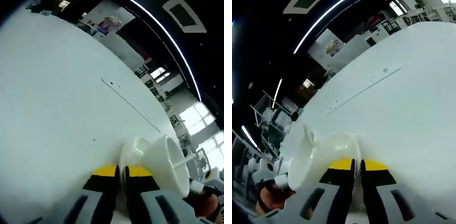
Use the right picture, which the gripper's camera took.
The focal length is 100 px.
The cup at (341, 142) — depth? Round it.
approx. 6 inches
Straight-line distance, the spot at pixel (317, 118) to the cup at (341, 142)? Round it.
approx. 12 inches
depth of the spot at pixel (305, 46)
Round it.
approx. 151 inches
